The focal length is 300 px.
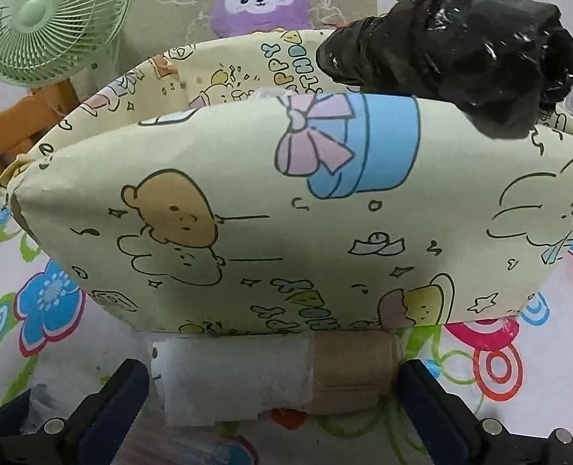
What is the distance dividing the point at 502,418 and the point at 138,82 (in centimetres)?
24.2

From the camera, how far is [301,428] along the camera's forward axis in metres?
0.094

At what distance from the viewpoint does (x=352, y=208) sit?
0.211 ft

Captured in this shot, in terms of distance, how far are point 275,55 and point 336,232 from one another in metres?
0.151

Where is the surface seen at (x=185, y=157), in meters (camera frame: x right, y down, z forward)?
(-0.019, -0.015, 0.055)

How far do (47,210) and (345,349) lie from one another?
0.354ft

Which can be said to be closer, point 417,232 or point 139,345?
point 417,232

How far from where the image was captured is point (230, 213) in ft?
0.210

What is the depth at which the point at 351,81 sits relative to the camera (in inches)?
3.92

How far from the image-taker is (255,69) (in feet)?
0.570

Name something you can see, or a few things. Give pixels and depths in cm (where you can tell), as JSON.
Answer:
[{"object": "pale yellow cartoon-print box", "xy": [274, 217], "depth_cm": 6.6}, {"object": "beige band", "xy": [353, 372]}]

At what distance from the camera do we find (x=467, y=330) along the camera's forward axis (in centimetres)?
11.6

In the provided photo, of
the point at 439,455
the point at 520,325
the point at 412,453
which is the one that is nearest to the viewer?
the point at 439,455

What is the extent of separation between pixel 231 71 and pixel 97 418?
19.7cm

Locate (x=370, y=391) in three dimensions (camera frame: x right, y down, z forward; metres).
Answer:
(0.032, 0.057, 0.096)

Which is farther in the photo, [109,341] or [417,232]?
[109,341]

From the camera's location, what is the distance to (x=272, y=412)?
9.9cm

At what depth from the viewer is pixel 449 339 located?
0.114 metres
